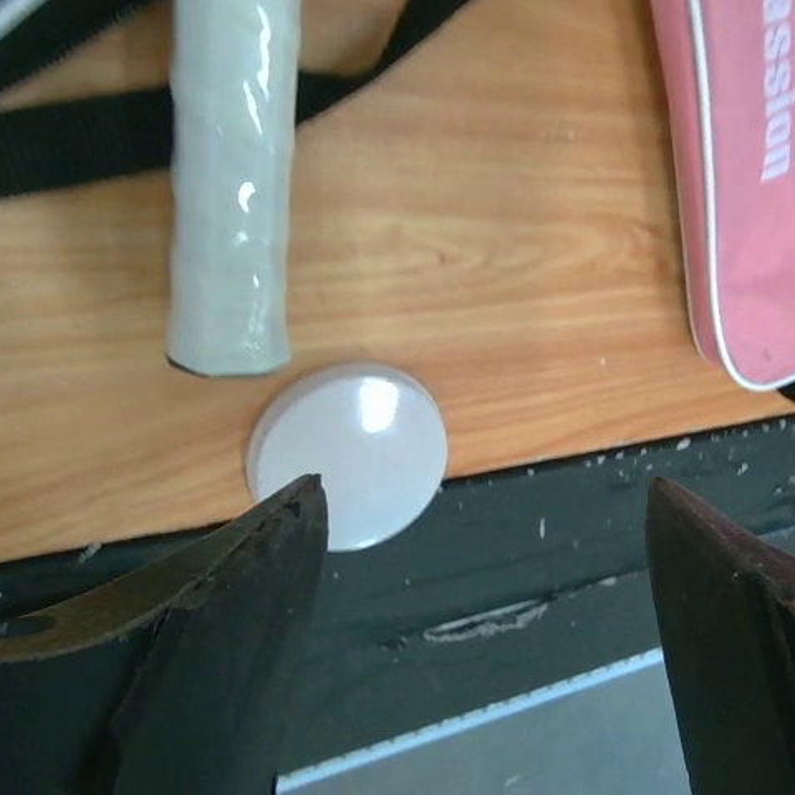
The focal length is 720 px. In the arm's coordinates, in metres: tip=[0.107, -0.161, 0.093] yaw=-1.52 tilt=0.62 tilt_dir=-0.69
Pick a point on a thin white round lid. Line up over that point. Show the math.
Thin white round lid: pixel (348, 426)
Where the gripper would land: (360, 346)
Error right in the image ≈ -0.007 m
Error up in the image ≈ -0.025 m
Image right, in the arm's axes = (cos(yaw), sin(yaw)) = (cos(-1.52), sin(-1.52)) = (0.051, -0.999)
Image up, in the arm's axes = (-sin(yaw), cos(yaw)) = (0.999, 0.051)
Move = error right × image right + error up × image up = -0.007 × (0.051, -0.999) + (-0.025) × (0.999, 0.051) = (-0.025, 0.006) m
New position = tip + move = (0.107, -0.161) + (-0.025, 0.006) = (0.082, -0.155) m
Length of the move = √((-0.025)² + 0.006²) = 0.026 m
Lined up before the move (within 0.02 m)? 0.026 ≥ 0.02, so no
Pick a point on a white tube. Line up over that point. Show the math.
White tube: pixel (237, 33)
Where the gripper would land: (360, 346)
Error right in the image ≈ -0.031 m
Error up in the image ≈ 0.085 m
Image right, in the arm's axes = (cos(yaw), sin(yaw)) = (cos(-1.52), sin(-1.52)) = (0.051, -0.999)
Image up, in the arm's axes = (-sin(yaw), cos(yaw)) = (0.999, 0.051)
Move = error right × image right + error up × image up = -0.031 × (0.051, -0.999) + 0.085 × (0.999, 0.051) = (0.083, 0.035) m
New position = tip + move = (0.107, -0.161) + (0.083, 0.035) = (0.190, -0.126) m
Length of the move = √(0.083² + 0.035²) = 0.090 m
Lined up before the move (within 0.02 m)? 0.090 ≥ 0.02, so no
